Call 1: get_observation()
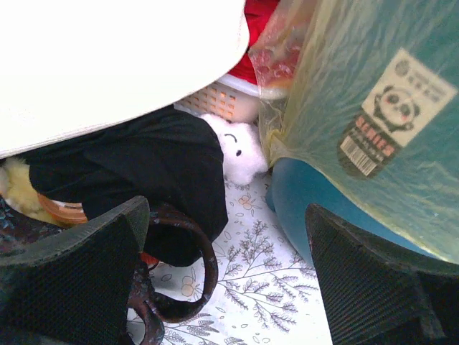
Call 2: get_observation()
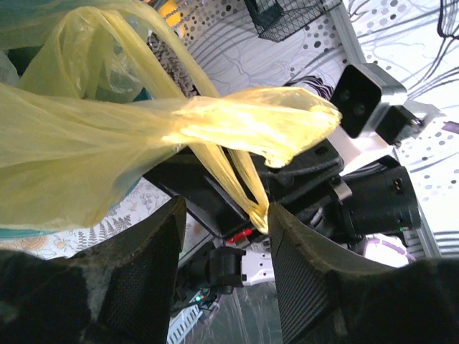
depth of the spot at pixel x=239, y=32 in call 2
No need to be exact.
Approximately 756 mm
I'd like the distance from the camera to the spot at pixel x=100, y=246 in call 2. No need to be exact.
Approximately 83 mm
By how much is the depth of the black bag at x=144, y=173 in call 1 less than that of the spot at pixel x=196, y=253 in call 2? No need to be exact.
404 mm
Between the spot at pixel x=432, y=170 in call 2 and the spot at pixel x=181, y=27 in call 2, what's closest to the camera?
The spot at pixel x=432, y=170 in call 2
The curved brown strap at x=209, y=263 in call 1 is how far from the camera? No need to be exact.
Approximately 201 mm
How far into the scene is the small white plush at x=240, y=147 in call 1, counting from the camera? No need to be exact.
Approximately 292 mm
